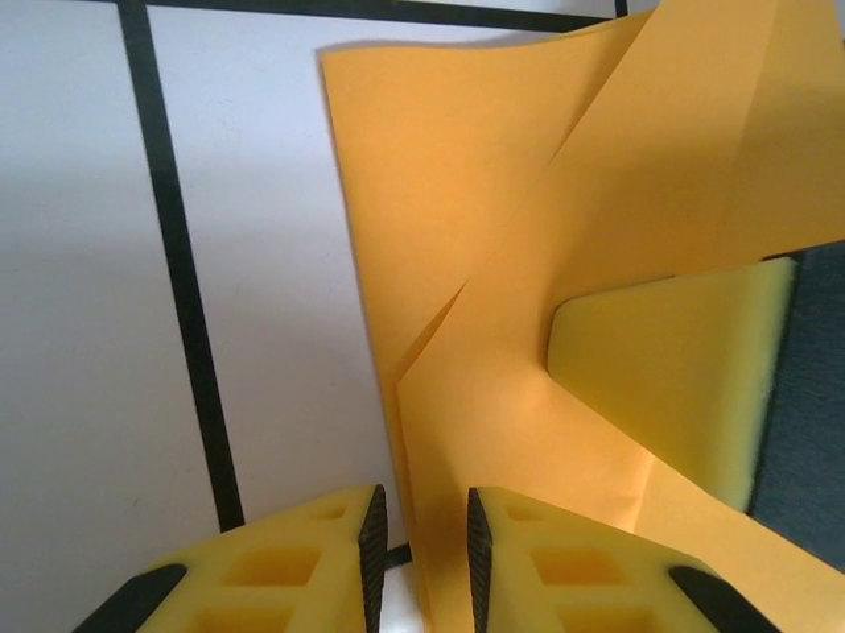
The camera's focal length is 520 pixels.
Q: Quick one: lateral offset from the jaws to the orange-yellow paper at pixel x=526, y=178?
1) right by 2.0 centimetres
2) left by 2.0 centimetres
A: 1)
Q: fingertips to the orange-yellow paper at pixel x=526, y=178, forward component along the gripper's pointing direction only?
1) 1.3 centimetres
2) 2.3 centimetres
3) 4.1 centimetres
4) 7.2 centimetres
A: 3)
